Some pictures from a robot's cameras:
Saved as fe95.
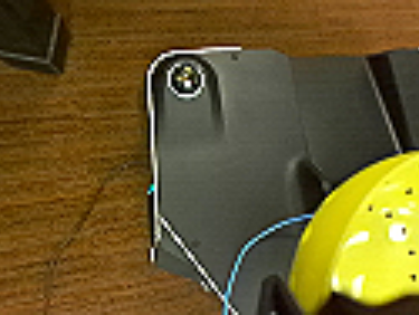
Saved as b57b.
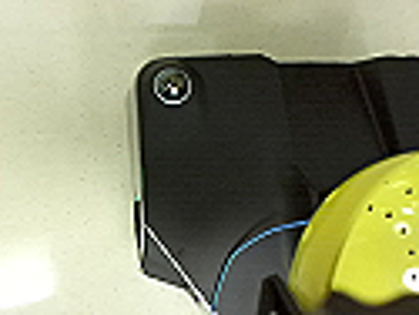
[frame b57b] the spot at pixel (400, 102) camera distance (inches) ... 19.9
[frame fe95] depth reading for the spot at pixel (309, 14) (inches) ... 30.4
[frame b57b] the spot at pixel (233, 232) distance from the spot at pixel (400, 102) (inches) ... 14.8
